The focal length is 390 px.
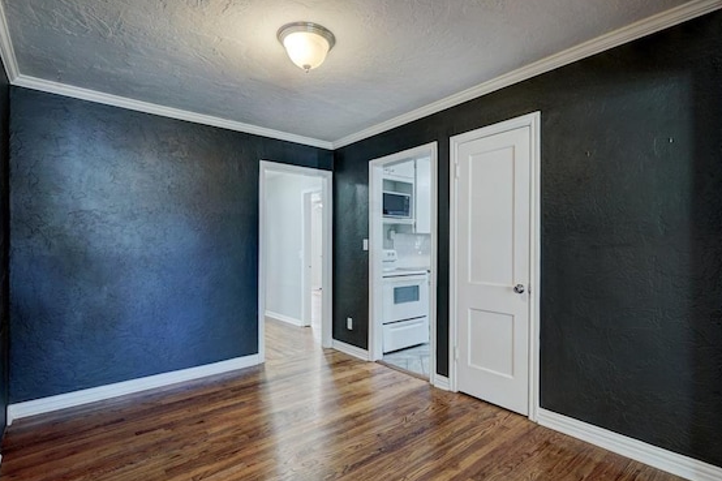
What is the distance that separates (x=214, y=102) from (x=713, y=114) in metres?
3.48

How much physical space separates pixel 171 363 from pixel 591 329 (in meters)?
3.48

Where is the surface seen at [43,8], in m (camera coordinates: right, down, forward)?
(-1.67, -1.22, 2.19)

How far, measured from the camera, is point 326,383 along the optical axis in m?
3.56

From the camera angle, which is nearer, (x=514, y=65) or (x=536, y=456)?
(x=536, y=456)

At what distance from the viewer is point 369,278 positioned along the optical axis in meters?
4.30

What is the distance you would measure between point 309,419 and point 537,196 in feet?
7.48

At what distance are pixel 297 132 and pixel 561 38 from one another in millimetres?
2754

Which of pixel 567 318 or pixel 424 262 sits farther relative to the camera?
pixel 424 262

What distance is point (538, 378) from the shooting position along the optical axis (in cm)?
270

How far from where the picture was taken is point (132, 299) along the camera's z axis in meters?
3.50

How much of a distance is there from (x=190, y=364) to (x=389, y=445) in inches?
87.8

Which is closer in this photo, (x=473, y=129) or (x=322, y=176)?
(x=473, y=129)

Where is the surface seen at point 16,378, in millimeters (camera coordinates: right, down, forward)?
(-2564, 1034, 3022)

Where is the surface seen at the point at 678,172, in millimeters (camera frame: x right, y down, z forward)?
(1725, -367, 2082)

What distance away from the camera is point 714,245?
196 cm

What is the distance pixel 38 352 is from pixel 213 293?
1351 mm

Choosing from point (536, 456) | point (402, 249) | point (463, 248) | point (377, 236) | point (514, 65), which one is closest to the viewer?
point (536, 456)

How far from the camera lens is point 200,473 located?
219 cm

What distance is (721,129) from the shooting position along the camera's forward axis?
194 centimetres

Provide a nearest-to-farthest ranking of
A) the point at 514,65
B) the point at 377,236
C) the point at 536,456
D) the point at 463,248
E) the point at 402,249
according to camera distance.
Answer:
the point at 536,456, the point at 514,65, the point at 463,248, the point at 377,236, the point at 402,249

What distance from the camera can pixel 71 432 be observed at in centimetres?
276

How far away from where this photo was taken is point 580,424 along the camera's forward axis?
2468 millimetres
